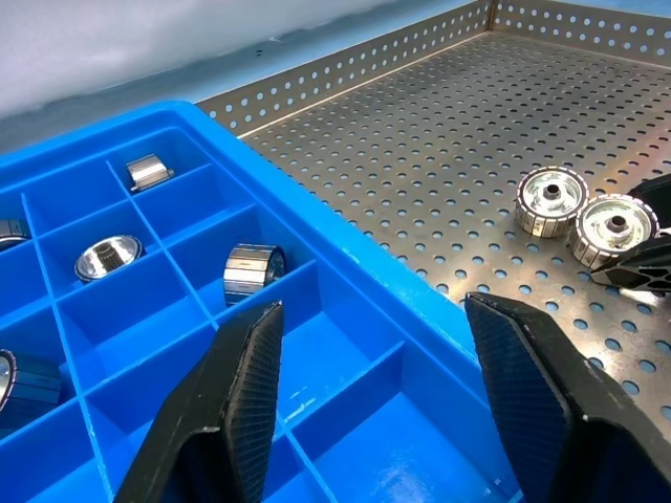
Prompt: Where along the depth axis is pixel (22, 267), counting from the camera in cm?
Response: 22.6 cm

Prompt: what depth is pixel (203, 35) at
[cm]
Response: 51.6 cm

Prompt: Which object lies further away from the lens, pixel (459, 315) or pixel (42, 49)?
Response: Pixel (42, 49)

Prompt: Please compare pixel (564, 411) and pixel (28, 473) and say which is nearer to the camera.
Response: Pixel (564, 411)

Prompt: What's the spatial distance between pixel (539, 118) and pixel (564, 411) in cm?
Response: 35.9 cm

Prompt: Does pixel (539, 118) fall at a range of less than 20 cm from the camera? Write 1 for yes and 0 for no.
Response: 0

